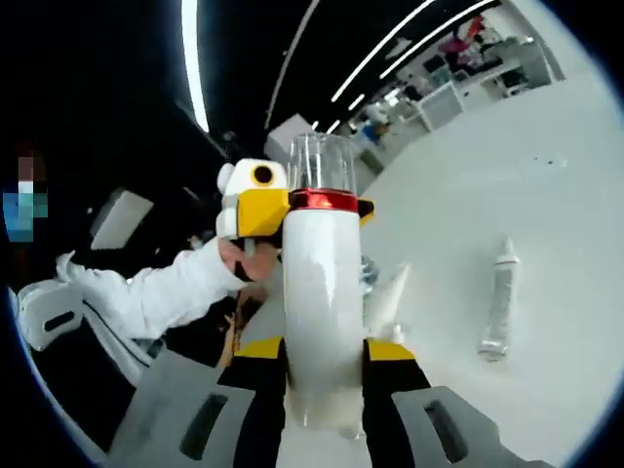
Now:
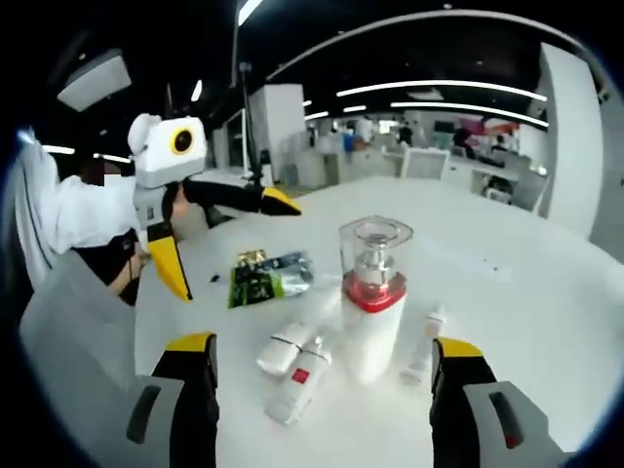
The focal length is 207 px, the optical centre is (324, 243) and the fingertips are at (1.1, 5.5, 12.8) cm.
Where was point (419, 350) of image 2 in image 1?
[494, 314]
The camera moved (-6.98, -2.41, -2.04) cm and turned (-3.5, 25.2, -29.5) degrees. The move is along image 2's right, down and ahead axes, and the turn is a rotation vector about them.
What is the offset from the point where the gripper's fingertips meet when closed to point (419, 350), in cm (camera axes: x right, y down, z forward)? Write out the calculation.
Match in image 1: (494, 314)
Lens distortion: significant, but it mostly cancels in the depth
Corrected for the turn = (494, 314) rotated by (3.5, -25.2, 29.5) degrees = (338, 329)
Parallax in x = 338 - 419 = -81 px
Pixels from centre = 338 - 324 = 14 px
Depth = (focal length · move right - pixels from centre · move ahead) / parallax = (207 · (-6.98) - 14 · (-2.04)) / (-81) = (-1444.86 - (-28.56)) / (-81) = -1416.3 / (-81) = 17.5 cm
Right of the camera ≈ 9.7 cm
Down from the camera ≈ 10.9 cm
From the fingertips = (right, down, depth) - fingertips = (9.7, 10.9, 17.5) - (1.1, 5.5, 12.8) = (8.6, 5.4, 4.7) cm
Between the fingers? no
